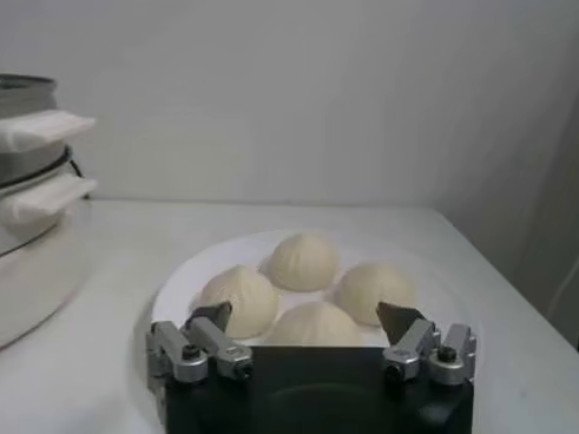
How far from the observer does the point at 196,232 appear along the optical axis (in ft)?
1.874

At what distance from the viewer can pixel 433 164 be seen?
65.0 centimetres

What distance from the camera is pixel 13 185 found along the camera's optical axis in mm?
313

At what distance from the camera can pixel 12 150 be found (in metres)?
0.294

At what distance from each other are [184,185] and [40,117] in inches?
12.99

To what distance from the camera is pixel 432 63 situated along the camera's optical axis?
58.1 centimetres

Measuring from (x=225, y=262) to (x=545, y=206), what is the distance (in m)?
0.589

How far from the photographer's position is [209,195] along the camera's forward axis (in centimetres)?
65.6

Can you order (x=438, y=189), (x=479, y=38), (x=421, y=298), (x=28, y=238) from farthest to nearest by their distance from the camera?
1. (x=438, y=189)
2. (x=479, y=38)
3. (x=421, y=298)
4. (x=28, y=238)

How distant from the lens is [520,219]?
2.298ft

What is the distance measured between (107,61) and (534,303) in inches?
34.91

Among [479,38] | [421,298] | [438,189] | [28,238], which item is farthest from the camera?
[438,189]

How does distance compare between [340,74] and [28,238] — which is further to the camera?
[340,74]

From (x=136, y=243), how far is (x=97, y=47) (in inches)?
11.56

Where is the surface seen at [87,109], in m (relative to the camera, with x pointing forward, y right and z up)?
(0.591, -0.312, 0.166)

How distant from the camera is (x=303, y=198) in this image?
667 mm

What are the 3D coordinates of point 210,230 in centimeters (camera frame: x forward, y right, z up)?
(58.1, -11.9, -2.0)

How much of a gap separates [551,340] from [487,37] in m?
0.429

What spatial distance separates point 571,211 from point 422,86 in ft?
1.224

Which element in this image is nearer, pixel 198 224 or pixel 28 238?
pixel 28 238

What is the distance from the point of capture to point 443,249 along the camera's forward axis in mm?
568

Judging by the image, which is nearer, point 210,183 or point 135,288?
point 135,288

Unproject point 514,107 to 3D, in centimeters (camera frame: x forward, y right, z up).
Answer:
(61.4, 35.9, 17.4)
